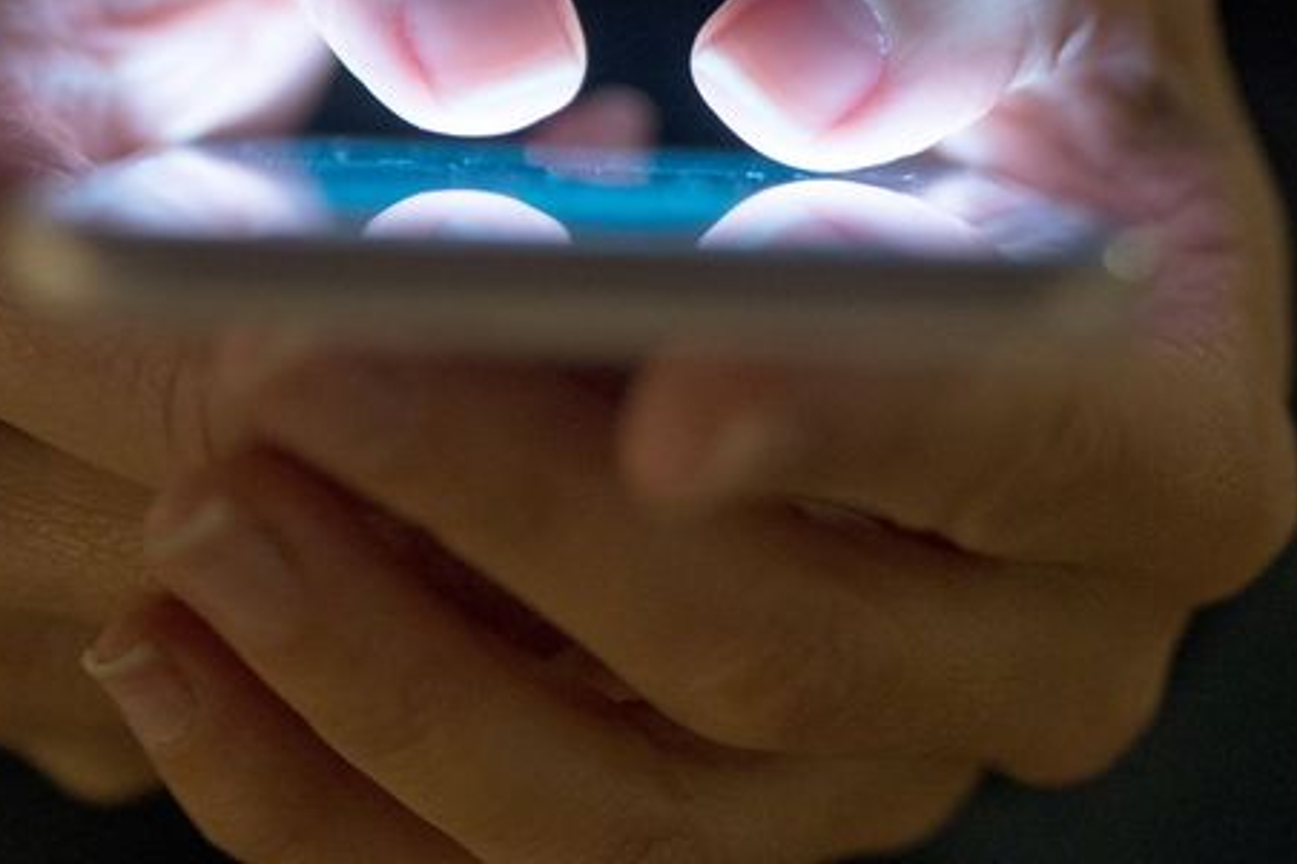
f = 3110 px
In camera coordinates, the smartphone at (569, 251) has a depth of 7.6 inches.
